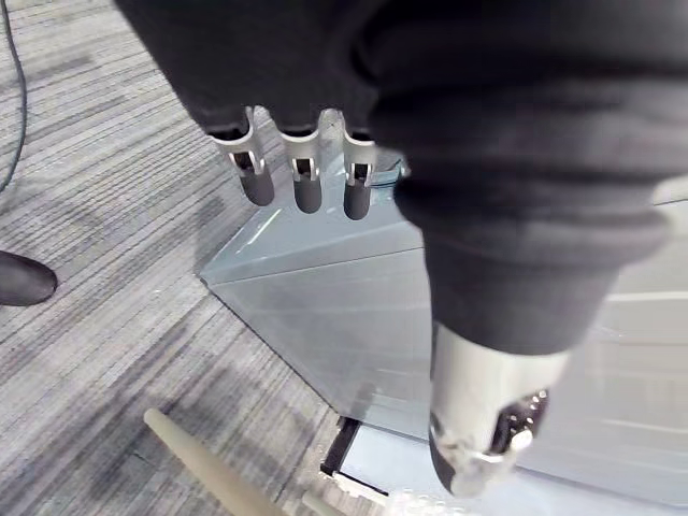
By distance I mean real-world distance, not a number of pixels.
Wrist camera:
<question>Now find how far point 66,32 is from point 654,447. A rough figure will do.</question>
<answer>~37 inches.</answer>
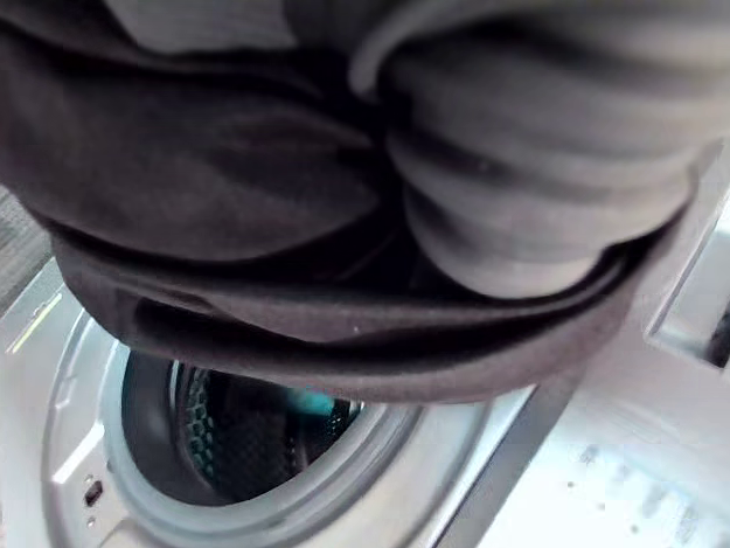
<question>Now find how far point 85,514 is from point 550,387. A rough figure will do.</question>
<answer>~14 inches.</answer>
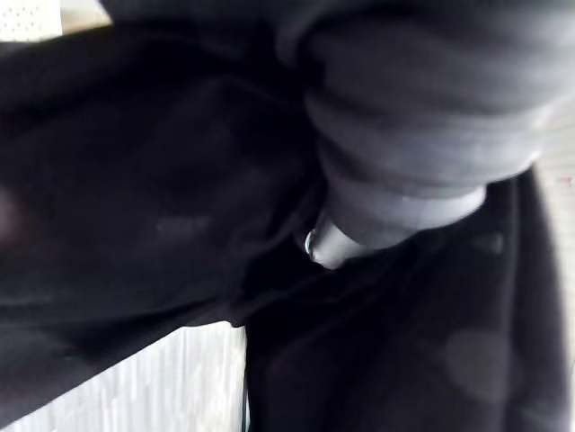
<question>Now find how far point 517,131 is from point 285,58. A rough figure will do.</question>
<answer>~2 inches.</answer>
